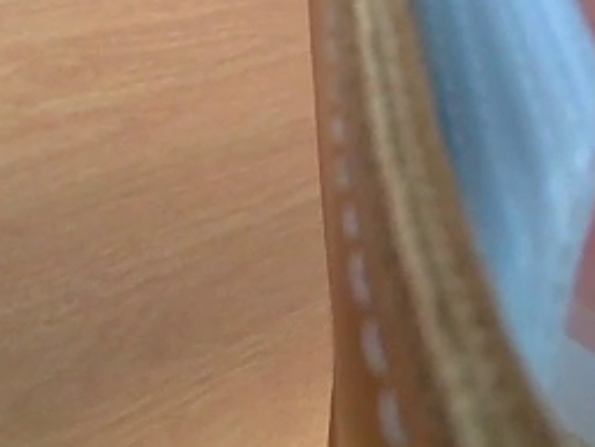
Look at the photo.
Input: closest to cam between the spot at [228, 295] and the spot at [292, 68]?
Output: the spot at [228, 295]
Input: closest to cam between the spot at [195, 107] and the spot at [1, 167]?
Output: the spot at [1, 167]
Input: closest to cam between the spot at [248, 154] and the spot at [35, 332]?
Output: the spot at [35, 332]
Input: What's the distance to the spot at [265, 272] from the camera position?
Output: 45.1 centimetres
